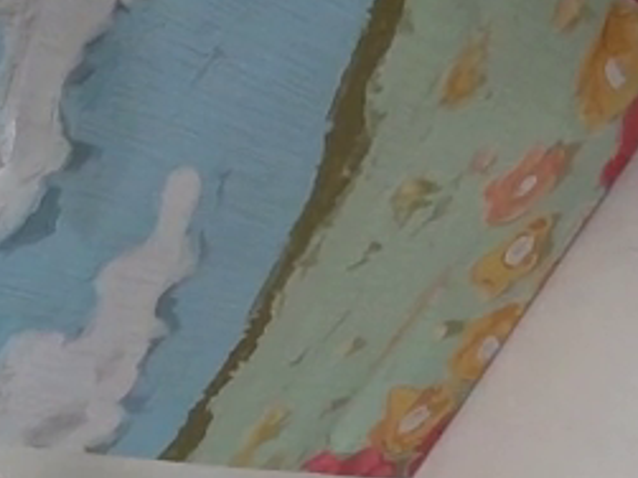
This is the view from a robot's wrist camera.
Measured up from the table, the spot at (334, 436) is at 60 mm.
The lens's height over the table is 315 mm.
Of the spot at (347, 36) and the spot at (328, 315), the spot at (347, 36) is higher.
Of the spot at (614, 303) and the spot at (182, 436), the spot at (614, 303) is lower.
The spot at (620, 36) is 52 mm above the table.
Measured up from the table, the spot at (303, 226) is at 130 mm.
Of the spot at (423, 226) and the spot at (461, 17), the spot at (461, 17) is higher.
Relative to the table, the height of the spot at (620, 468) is 0 mm.
